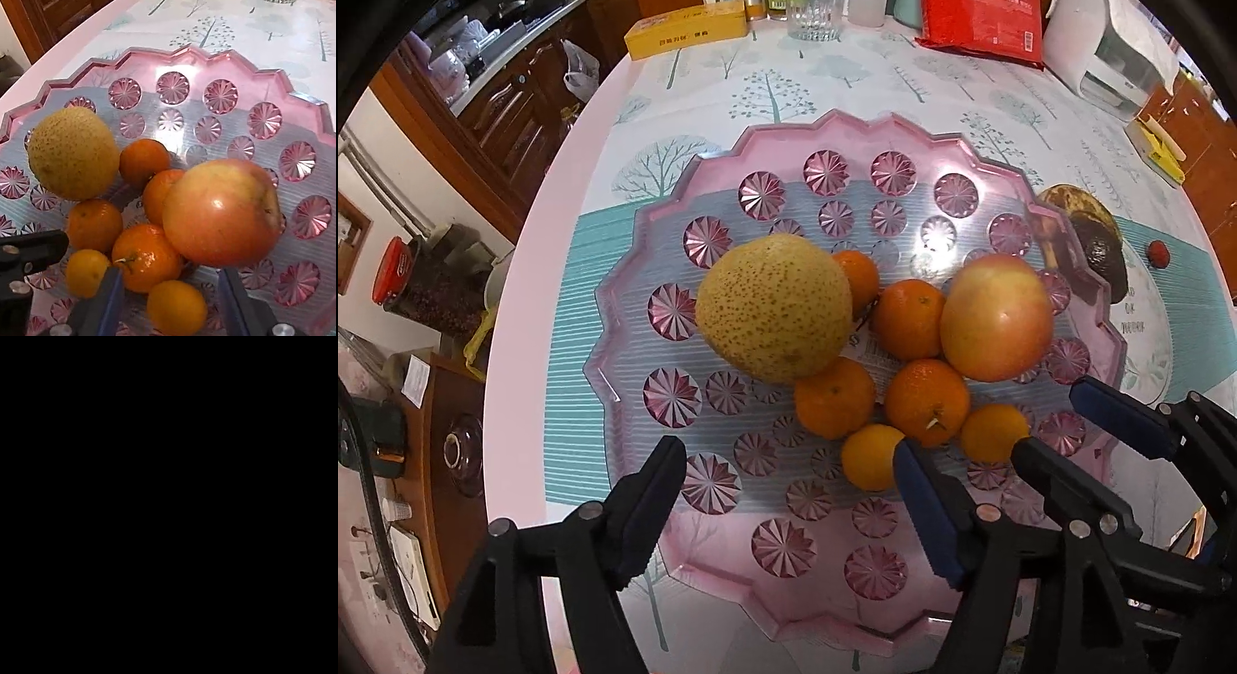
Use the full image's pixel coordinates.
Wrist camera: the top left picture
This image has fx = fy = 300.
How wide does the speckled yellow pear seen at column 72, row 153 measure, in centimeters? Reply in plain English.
In reality, the speckled yellow pear seen at column 72, row 153 is 5.8 centimeters wide.
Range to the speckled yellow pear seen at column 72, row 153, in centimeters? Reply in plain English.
Looking through the camera, the speckled yellow pear seen at column 72, row 153 is about 17.2 centimeters away.
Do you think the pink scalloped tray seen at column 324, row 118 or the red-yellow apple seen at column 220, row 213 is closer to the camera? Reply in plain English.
Of the pink scalloped tray seen at column 324, row 118 and the red-yellow apple seen at column 220, row 213, nearest the camera position is the red-yellow apple.
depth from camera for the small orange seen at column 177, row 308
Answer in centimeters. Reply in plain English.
The distance from the camera to the small orange seen at column 177, row 308 is 14.9 centimeters.
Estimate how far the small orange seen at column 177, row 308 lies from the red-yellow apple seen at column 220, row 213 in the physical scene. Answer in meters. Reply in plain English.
The distance separating the red-yellow apple seen at column 220, row 213 and the small orange seen at column 177, row 308 is roughly 0.056 meters.
